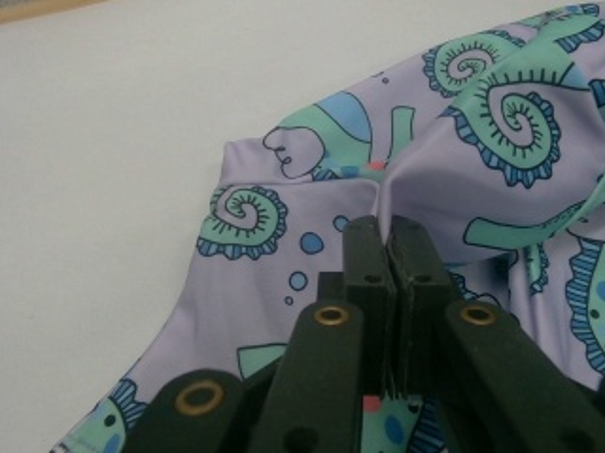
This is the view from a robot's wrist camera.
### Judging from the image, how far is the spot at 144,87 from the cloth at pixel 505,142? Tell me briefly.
Close to 19.5 centimeters.

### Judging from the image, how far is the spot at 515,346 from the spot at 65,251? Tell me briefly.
Close to 15.9 centimeters.

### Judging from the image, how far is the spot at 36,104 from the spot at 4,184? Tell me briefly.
Close to 6.1 centimeters.

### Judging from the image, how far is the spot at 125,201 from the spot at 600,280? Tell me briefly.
Close to 17.6 centimeters.

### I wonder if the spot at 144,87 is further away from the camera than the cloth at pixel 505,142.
Yes

